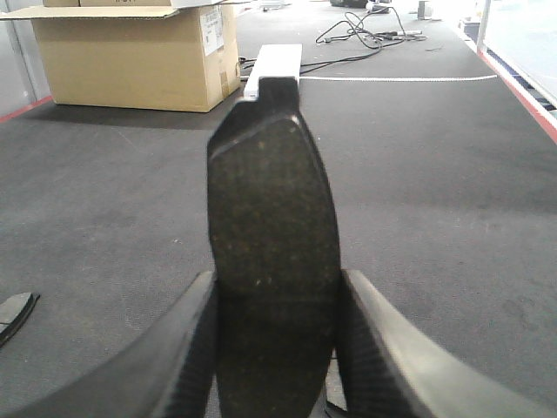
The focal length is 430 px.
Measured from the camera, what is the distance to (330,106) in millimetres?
1107

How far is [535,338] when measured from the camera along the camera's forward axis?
0.434m

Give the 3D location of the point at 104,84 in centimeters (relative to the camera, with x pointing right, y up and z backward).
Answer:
(-45.3, 29.0, -113.2)

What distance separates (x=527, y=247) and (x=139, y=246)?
1.693ft

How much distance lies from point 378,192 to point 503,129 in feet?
1.317

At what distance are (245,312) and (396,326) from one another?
0.139ft

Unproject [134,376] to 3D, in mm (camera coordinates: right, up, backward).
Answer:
(-24, -30, -73)

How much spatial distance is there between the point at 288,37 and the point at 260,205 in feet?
6.802

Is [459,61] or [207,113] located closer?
[207,113]

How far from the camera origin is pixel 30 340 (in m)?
0.462

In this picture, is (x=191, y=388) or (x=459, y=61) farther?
(x=459, y=61)

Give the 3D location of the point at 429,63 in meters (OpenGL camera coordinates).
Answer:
(0.505, 0.441, -1.450)

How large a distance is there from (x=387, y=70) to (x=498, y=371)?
1.153 metres

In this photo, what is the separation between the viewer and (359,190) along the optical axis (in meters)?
0.712

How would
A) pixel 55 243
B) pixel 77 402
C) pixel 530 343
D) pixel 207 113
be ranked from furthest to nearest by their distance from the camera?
pixel 207 113 → pixel 55 243 → pixel 530 343 → pixel 77 402

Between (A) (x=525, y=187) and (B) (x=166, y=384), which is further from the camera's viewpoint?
(A) (x=525, y=187)

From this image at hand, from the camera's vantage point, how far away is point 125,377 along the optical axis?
73mm

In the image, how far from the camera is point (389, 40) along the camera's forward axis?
1.824 metres

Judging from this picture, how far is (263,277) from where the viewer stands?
0.115m

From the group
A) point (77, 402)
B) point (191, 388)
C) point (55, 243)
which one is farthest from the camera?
point (55, 243)

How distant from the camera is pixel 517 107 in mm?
1022

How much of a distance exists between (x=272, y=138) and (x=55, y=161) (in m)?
0.890

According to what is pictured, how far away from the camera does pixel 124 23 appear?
1.030m
